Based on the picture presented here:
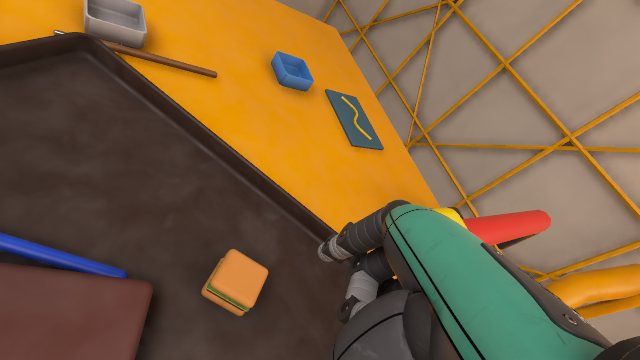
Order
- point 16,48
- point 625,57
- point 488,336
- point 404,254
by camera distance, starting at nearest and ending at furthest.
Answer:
point 488,336, point 404,254, point 16,48, point 625,57

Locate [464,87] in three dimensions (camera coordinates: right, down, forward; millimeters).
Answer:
(682, -437, 1467)

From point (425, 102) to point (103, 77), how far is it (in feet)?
4.96

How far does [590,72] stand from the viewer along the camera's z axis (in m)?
1.12

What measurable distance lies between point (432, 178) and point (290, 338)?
1.41 meters

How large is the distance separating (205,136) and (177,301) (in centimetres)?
19.8

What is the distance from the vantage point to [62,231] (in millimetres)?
267

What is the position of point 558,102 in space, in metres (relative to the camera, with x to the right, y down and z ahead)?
(0.912, -0.296, 1.188)

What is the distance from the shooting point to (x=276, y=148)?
1.619ft

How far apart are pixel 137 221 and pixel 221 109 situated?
0.23m

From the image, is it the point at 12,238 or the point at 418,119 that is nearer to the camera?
the point at 12,238

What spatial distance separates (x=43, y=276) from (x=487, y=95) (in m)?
1.56

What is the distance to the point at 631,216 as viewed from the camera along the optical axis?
1030mm

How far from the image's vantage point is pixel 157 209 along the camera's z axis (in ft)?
1.06

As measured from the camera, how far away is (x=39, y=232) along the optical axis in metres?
0.26

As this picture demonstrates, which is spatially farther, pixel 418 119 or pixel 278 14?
pixel 418 119

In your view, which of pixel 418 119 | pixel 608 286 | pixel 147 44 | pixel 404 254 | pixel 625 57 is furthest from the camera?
pixel 418 119

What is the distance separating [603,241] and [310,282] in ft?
4.02

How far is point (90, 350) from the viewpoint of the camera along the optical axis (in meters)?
0.21

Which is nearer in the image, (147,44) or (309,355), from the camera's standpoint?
(309,355)

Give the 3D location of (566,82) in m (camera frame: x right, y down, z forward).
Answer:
(0.929, -0.367, 1.170)

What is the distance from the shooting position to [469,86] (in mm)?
1449

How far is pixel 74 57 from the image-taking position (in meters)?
0.37
